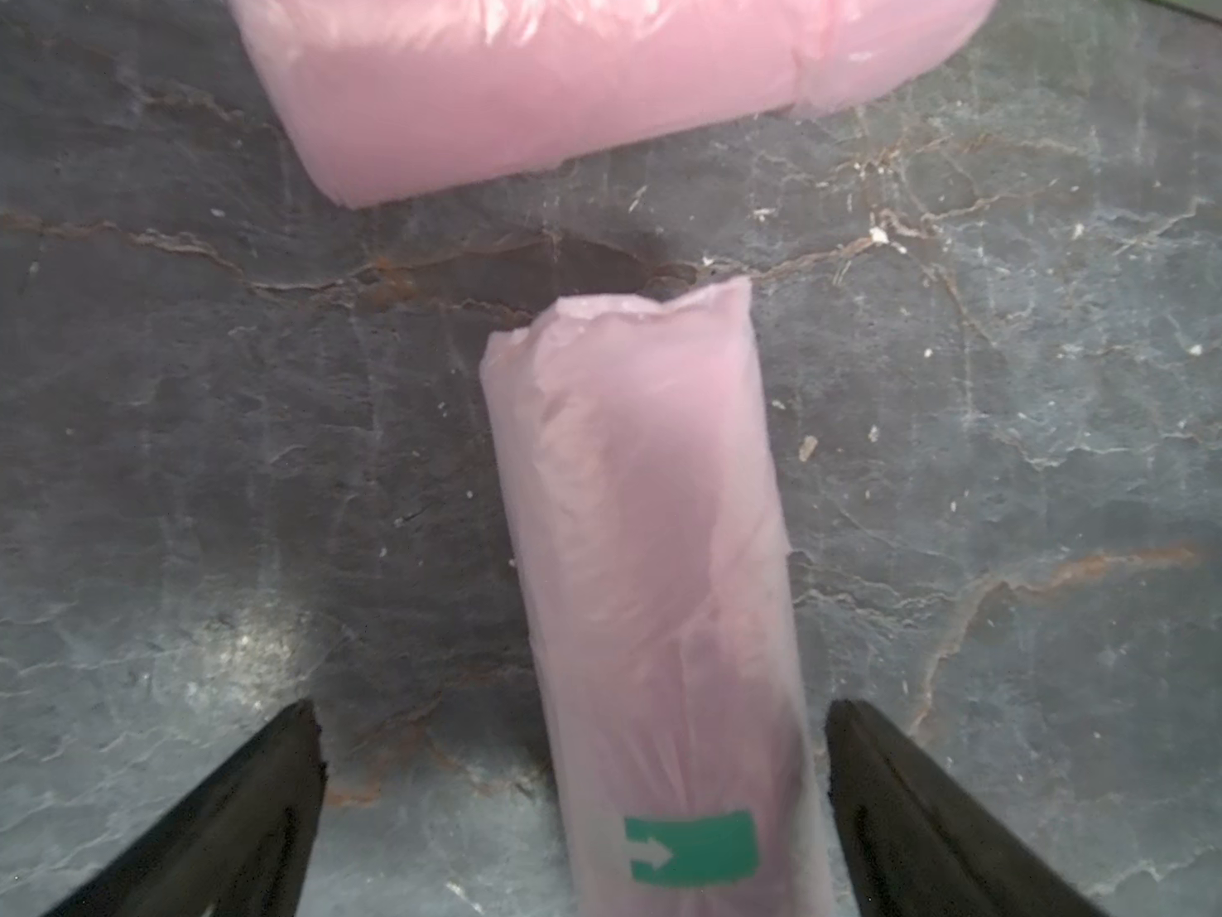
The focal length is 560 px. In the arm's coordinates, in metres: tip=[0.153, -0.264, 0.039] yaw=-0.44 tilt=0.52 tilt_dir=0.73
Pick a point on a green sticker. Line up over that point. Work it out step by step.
Green sticker: pixel (689, 851)
Spot straight below the gripper: (567, 739)
Offset right in the image ≈ 0.016 m
Offset up in the image ≈ -0.011 m
Image right, in the arm's axes = (cos(yaw), sin(yaw)) = (cos(-0.44), sin(-0.44)) = (0.905, -0.426)
Image up, in the arm's axes = (-sin(yaw), cos(yaw)) = (0.426, 0.905)
Move = offset right × image right + offset up × image up = 0.016 × (0.905, -0.426) + (-0.011) × (0.426, 0.905) = (0.010, -0.017) m
Goal = tip + move = (0.153, -0.264) + (0.010, -0.017) = (0.163, -0.281) m
Distance to move = √(0.010² + (-0.017)²) = 0.01972 m
Lined up before the move (within 0.02 m)? 0.01972 < 0.02, so yes
